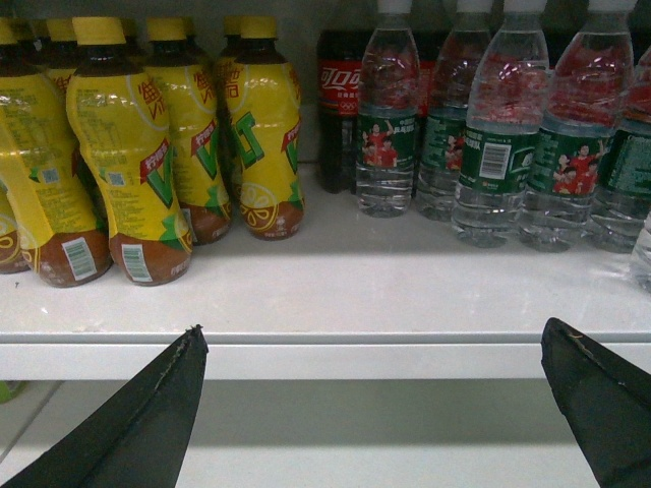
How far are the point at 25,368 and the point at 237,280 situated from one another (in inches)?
6.66

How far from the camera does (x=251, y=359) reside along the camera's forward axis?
0.999ft

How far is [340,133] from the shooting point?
0.48 meters

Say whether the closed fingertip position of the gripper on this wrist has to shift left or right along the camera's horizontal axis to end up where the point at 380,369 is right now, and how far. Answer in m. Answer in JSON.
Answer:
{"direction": "right", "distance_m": 0.027}

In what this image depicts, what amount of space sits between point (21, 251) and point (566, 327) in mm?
397

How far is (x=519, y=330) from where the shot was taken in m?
0.31

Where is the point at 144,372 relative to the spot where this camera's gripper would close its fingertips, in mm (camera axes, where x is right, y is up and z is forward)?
(-46, -1, -20)

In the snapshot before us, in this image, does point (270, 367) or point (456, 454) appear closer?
point (270, 367)

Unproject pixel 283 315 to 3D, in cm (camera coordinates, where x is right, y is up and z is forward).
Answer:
(-4.0, -5.0, 32.6)

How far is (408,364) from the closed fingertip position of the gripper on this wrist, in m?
0.22

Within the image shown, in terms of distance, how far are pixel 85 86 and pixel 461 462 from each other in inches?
20.72

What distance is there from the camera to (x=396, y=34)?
39.2 centimetres

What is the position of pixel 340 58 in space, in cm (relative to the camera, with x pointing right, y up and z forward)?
(0.7, 21.2, 44.3)

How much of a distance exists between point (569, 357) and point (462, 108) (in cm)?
35.8

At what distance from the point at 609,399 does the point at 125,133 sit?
12.20 inches

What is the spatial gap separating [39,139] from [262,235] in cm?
19.9

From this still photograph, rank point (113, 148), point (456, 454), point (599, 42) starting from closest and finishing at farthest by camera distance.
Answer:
1. point (113, 148)
2. point (599, 42)
3. point (456, 454)

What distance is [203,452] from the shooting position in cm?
49.4

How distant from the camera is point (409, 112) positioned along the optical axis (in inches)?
16.39

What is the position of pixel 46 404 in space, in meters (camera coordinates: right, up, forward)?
(-0.389, -0.206, 0.550)

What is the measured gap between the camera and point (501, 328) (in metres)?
0.31

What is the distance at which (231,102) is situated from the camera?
35.5cm

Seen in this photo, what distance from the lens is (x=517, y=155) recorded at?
362 millimetres

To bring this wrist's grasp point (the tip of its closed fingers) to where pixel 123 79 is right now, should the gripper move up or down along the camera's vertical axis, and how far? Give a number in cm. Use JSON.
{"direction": "up", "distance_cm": 14.2}

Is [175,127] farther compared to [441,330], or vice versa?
[175,127]

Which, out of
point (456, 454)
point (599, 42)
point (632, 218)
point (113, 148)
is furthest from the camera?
point (456, 454)

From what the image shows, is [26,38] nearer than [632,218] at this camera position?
Yes
